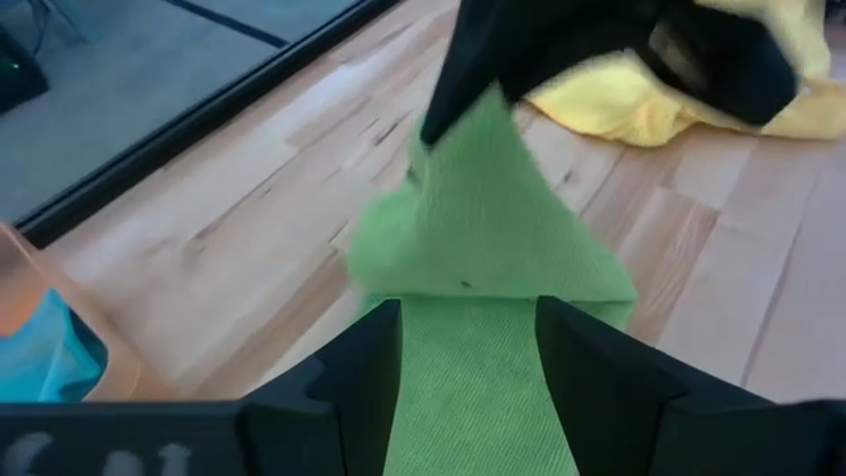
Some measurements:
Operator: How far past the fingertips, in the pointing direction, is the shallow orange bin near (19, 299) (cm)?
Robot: About 17.0 cm, forward only.
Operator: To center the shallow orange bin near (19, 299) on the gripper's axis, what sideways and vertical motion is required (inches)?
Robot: Move the gripper 11.8 in left and 3.3 in down.
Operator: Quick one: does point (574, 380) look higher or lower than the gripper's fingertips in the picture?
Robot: In the picture, point (574, 380) appears lower than the gripper's fingertips.
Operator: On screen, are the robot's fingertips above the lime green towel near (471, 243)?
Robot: No.
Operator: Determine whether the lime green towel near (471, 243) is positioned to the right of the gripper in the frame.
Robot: yes
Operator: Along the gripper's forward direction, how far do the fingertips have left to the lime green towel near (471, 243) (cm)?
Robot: Something like 10.1 cm.
